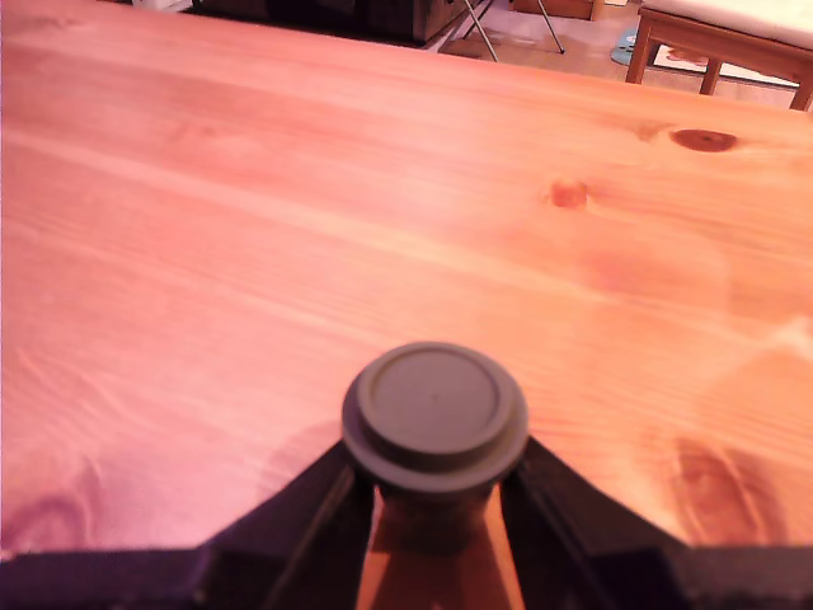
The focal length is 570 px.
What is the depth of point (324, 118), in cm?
28.9
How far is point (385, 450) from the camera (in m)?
0.103
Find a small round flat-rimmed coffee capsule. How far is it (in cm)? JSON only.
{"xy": [436, 416], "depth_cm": 10.6}
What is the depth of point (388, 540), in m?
0.133
